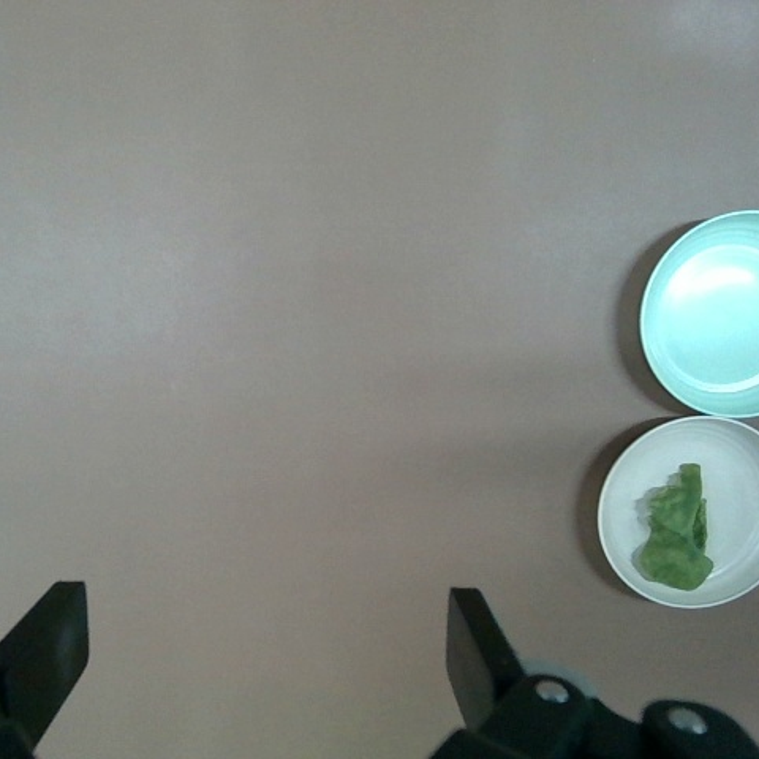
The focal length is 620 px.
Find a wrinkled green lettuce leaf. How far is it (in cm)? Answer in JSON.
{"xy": [672, 560], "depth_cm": 60.6}
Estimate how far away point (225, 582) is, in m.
0.643
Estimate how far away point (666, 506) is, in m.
0.608
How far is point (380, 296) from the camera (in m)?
0.609
